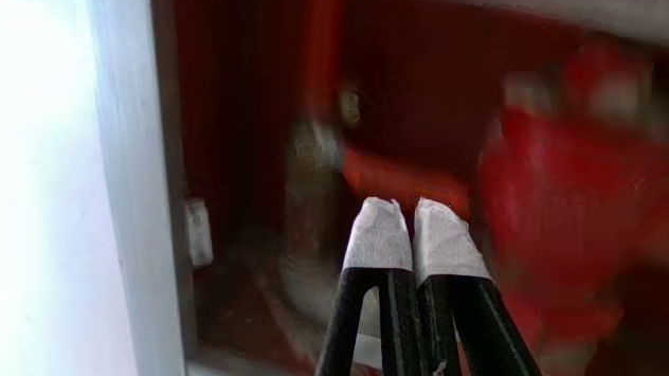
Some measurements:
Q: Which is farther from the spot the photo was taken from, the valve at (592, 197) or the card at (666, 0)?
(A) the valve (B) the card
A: A
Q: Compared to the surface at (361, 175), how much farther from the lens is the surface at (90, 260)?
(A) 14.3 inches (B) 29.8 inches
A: A
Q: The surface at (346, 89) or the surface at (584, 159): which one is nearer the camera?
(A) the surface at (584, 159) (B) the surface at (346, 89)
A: A
